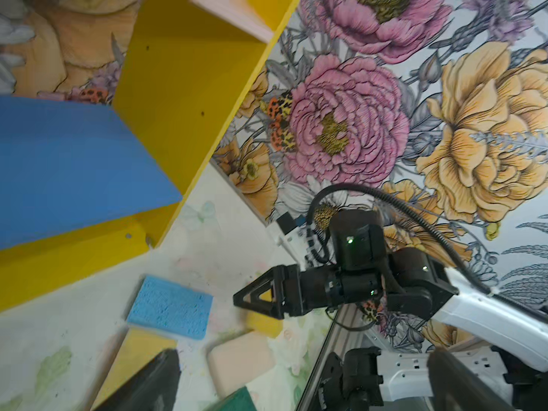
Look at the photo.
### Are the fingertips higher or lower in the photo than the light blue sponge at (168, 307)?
lower

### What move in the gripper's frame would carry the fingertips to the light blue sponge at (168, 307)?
left by 0.225m; down by 0.229m; forward by 0.264m

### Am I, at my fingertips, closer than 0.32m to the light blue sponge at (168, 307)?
no

